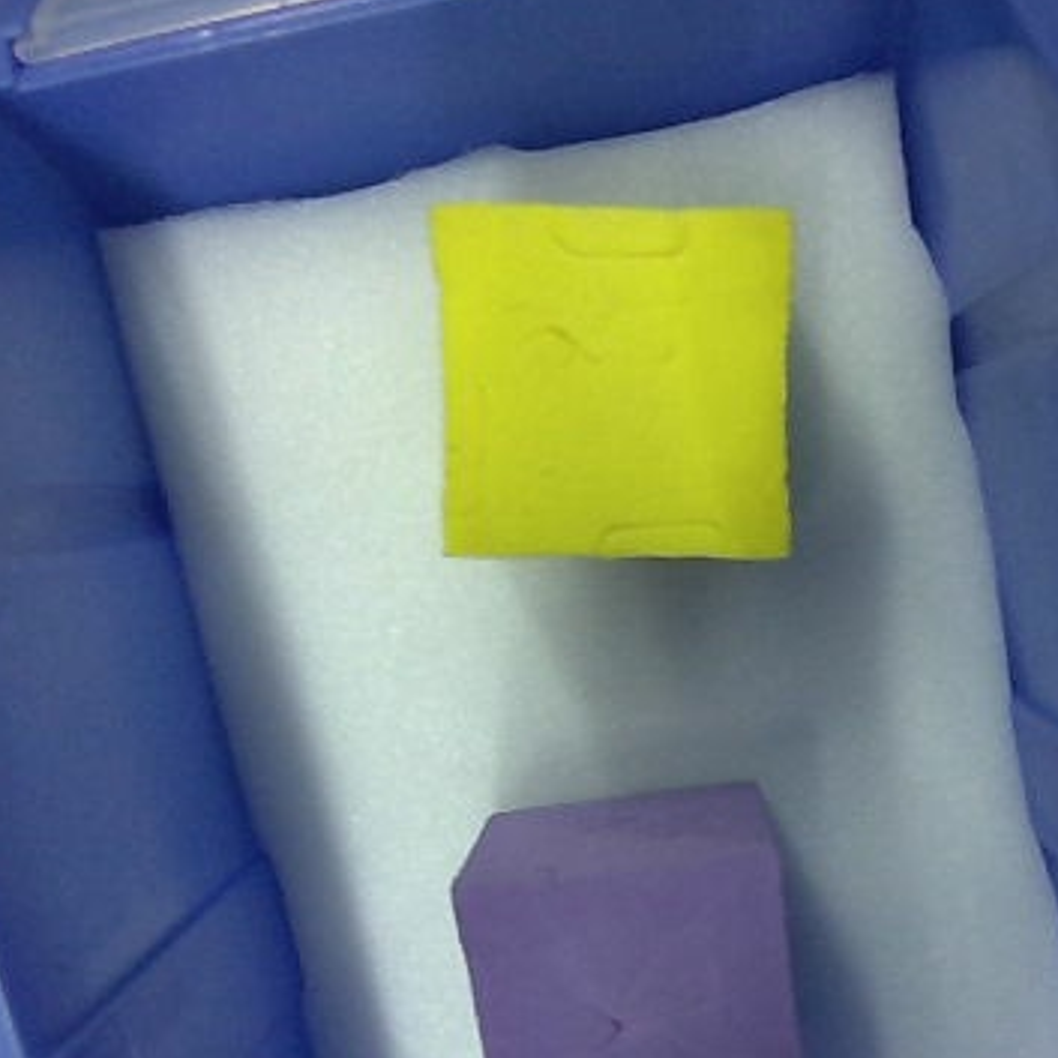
> Estimate how far the purple block at (633, 987) lies from the yellow block at (609, 379) in the physical scene. Measure in cm. Digits only.
10.9
> Set the gripper width for the yellow block at (609, 379): how wide is it (cm)? Digits only.
6.0
> From the camera, how far is the purple block at (633, 987) (cm)? Digits only.
25.3
